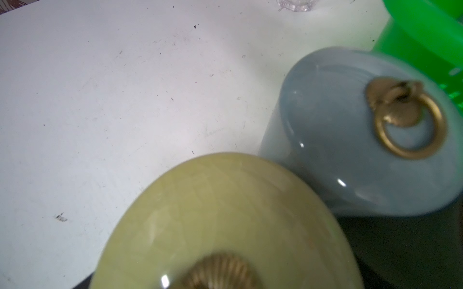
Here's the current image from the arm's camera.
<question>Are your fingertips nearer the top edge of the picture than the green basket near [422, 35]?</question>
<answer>nope</answer>
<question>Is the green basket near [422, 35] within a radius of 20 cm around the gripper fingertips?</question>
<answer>yep</answer>
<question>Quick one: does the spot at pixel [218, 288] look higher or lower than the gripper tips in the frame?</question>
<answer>lower</answer>
